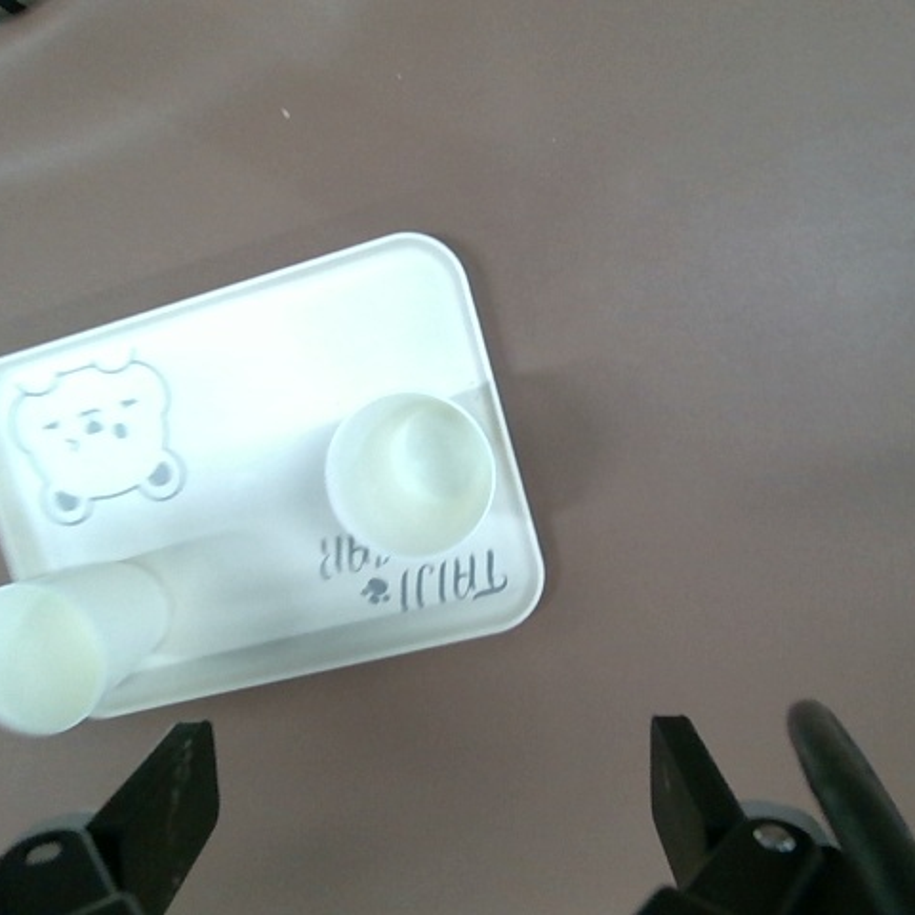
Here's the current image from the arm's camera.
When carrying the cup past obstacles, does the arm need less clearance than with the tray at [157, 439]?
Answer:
yes
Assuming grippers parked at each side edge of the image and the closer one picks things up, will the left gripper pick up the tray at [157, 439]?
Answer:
yes
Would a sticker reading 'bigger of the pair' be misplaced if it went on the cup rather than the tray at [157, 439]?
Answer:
yes
